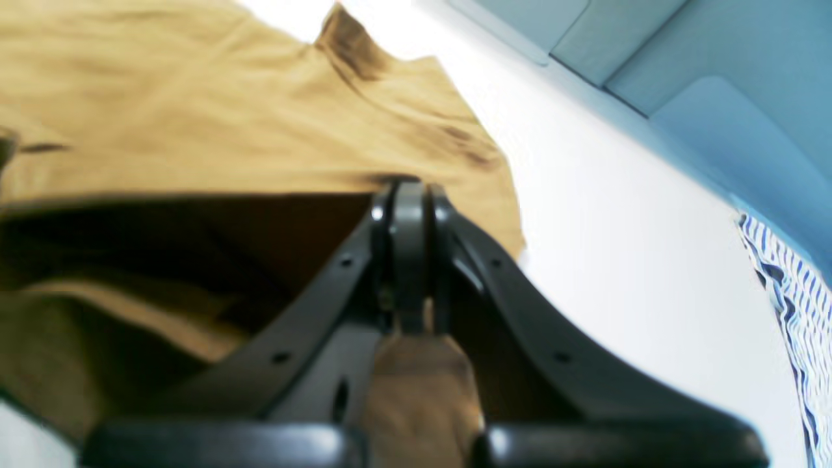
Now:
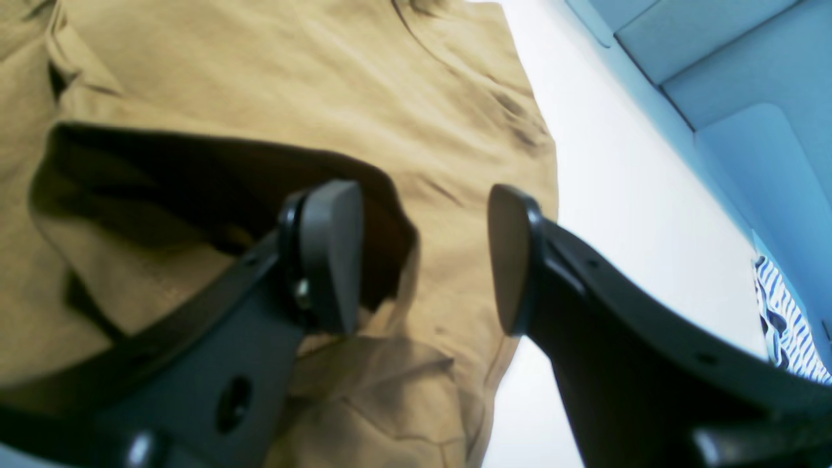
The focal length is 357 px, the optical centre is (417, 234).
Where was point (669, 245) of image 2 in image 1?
[641, 222]
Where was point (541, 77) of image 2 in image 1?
[485, 105]
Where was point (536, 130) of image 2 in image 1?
[485, 149]
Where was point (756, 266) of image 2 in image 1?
[740, 225]
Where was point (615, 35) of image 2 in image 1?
[550, 54]
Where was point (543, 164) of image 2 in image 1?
[498, 175]
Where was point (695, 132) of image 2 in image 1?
[649, 119]
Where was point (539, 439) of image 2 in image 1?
hidden
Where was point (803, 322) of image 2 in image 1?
[807, 267]
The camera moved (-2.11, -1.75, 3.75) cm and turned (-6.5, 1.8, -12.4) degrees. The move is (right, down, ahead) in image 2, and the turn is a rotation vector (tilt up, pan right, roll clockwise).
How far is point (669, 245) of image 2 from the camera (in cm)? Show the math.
Match in image 1: (641, 222)
Lens distortion: small
With the camera's turn undone = (641, 222) rotated by (6.5, -1.8, 12.4) degrees = (628, 229)
Parallax in x = 628 − 669 = -41 px
Pixels from centre = 628 − 417 = 211 px
Depth = (focal length × move right − pixels from centre × move ahead) / parallax = (357 × (-2.11) − 211 × 3.75) / (-41) = (-753.27 − 791.25) / (-41) = -1544.52 / (-41) = 37.7 cm
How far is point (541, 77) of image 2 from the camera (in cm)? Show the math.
Match in image 1: (485, 105)
Lens distortion: small
With the camera's turn undone = (485, 105) rotated by (6.5, -1.8, 12.4) degrees = (508, 76)
Parallax in x = 508 − 541 = -33 px
Pixels from centre = 508 − 417 = 91 px
Depth = (focal length × move right − pixels from centre × move ahead) / parallax = (357 × (-2.11) − 91 × 3.75) / (-33) = (-753.27 − 341.25) / (-33) = -1094.52 / (-33) = 33.2 cm
